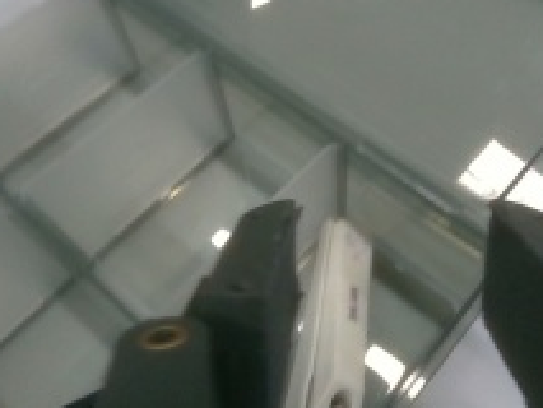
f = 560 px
Prompt: Find the depth of the spot at pixel [108, 230]. Measure in cm. No need to be exact.
Response: Roughly 17 cm.

Prompt: What's the distance to the small white clip at [335, 332] from the camera position? Measure in cm. No need to be exact.
Response: Roughly 12 cm.

Prompt: The spot at pixel [3, 192] or the spot at pixel [100, 151], which one's closer?
Response: The spot at pixel [100, 151].

Prompt: Say whether the spot at pixel [212, 215] sits closer to the lens than the spot at pixel [536, 312] does. (yes/no)
Response: No.

Prompt: please estimate depth for the spot at pixel [49, 393]
Measure in cm. No need to be exact.
Response: Roughly 16 cm.

